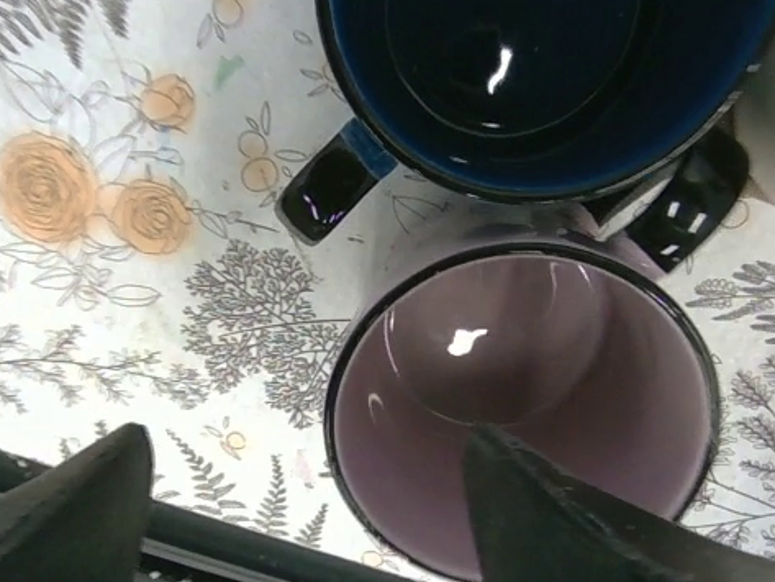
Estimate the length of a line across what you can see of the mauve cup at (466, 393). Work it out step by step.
Actual span: about 8.4 cm
Edge pixels: (327, 440), (687, 319)
Apparent span = sqrt((687 - 327)^2 + (440 - 319)^2) = 380 px
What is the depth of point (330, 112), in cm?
23.0
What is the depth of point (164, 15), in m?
0.23
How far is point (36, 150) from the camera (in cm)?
25.0
